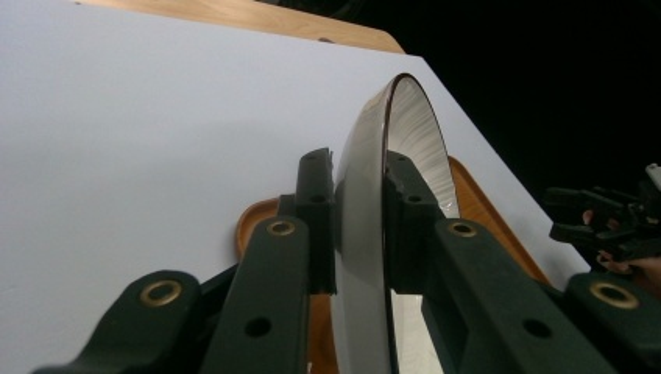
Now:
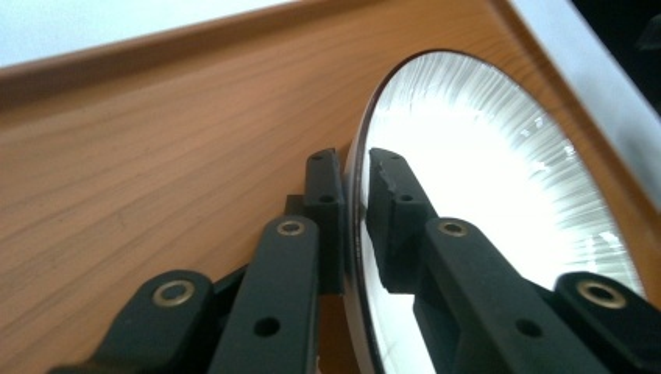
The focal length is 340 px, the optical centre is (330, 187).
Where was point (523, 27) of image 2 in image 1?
[478, 192]
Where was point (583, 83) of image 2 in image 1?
[518, 227]
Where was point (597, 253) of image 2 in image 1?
hidden
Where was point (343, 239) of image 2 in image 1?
on the gripper
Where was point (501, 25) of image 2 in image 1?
[466, 190]
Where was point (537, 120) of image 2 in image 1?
hidden
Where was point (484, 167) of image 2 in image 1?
hidden
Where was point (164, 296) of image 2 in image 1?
on the gripper
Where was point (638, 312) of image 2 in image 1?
on the gripper
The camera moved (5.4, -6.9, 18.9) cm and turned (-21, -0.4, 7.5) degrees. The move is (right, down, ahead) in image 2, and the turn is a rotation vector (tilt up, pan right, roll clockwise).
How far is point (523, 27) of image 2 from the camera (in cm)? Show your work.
Match in image 1: (478, 192)
Lens distortion: small
Without the rotation = (478, 192) rotated by (21, 0.4, -7.5) degrees = (483, 40)
Parallax in x = 483 - 523 = -40 px
Pixels from centre = 483 - 330 = 153 px
Depth = (focal length * move right - pixels from centre * move ahead) / parallax = (340 * 5.4 - 153 * 18.9) / (-40) = (1836 - 2891.7) / (-40) = -1055.7 / (-40) = 26.4 cm
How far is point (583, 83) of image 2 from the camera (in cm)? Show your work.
Match in image 1: (518, 227)
Lens distortion: small
Without the rotation = (518, 227) rotated by (21, 0.4, -7.5) degrees = (524, 74)
Parallax in x = 524 - 583 = -59 px
Pixels from centre = 524 - 330 = 194 px
Depth = (focal length * move right - pixels from centre * move ahead) / parallax = (340 * 5.4 - 194 * 18.9) / (-59) = (1836 - 3666.6) / (-59) = -1830.6 / (-59) = 31.0 cm
